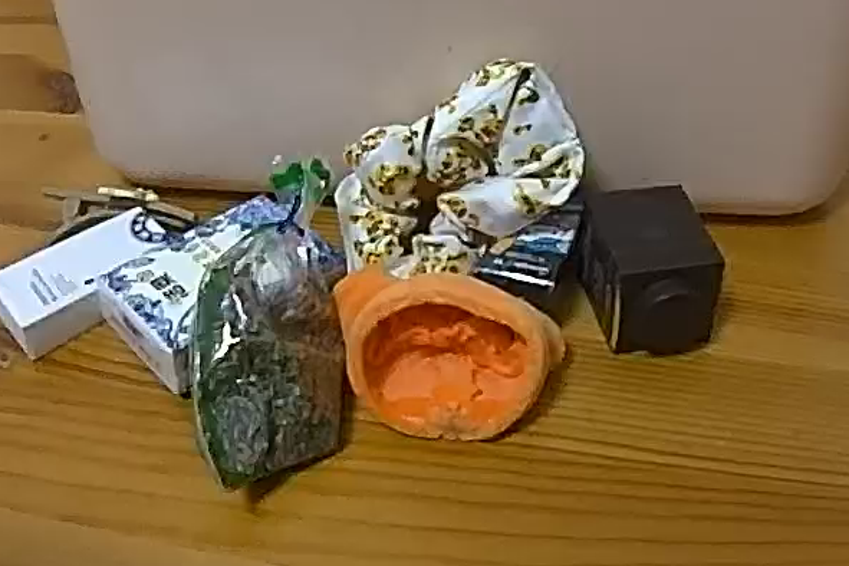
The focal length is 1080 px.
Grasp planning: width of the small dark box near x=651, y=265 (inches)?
1.8 inches
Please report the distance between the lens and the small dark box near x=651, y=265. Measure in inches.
12.1 inches
